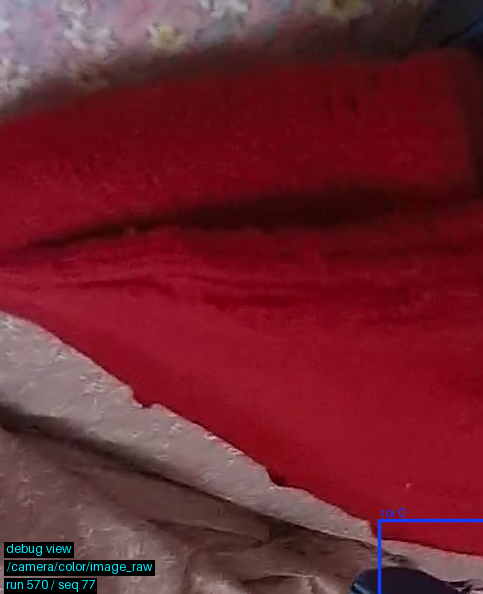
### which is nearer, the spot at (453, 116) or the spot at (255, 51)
The spot at (453, 116) is in front.

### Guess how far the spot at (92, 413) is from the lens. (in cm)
Estimated at 35.6 cm.

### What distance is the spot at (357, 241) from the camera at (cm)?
Close to 10.0 cm.

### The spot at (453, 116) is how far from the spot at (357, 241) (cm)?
About 2.9 cm apart.

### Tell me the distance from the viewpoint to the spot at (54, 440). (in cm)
41.5 cm, roughly.

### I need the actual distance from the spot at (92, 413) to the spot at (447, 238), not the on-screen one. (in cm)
Around 30.8 cm, point to point.

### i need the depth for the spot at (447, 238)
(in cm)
It's 9.2 cm away.

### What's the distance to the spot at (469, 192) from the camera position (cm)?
It's about 9.1 cm away.

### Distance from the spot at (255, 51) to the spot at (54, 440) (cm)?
The distance is about 37.6 cm.

